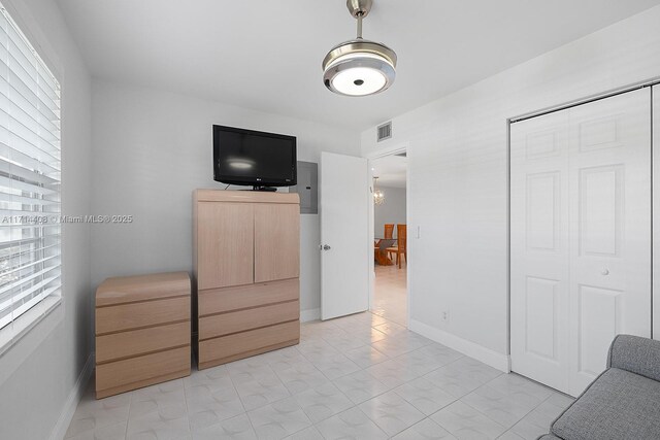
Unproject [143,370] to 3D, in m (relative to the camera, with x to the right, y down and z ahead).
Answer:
(-1.39, 1.12, 2.19)

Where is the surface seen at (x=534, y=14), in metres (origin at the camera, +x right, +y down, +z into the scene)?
(1.23, -1.23, 1.76)

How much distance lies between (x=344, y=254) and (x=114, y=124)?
2.72 m

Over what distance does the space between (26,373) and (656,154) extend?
11.2 feet

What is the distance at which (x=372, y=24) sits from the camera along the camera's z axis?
1.83 metres

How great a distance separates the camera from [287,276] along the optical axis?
2896 millimetres

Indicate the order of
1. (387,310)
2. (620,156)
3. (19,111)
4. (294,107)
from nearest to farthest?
(19,111) → (620,156) → (294,107) → (387,310)

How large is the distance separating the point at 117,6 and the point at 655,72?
3.14 meters

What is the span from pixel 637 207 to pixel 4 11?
3.25 meters

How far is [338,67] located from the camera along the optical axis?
1618 mm

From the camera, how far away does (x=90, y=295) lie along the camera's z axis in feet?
8.18

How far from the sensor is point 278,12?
5.72ft

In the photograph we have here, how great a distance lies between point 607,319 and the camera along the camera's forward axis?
6.28 feet

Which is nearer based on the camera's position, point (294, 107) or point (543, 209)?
point (543, 209)

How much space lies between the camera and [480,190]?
263 cm

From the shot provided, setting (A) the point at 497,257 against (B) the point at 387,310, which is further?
(B) the point at 387,310

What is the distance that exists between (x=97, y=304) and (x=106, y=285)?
7.7 inches

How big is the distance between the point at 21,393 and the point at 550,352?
310 centimetres

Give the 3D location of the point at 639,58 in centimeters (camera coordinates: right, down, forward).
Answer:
(186, -97, 176)

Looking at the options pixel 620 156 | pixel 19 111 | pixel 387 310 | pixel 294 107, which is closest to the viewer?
pixel 19 111

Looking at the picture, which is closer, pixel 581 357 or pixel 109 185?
pixel 581 357

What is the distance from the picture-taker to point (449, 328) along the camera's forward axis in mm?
2910

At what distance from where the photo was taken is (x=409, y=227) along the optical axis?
3.33m
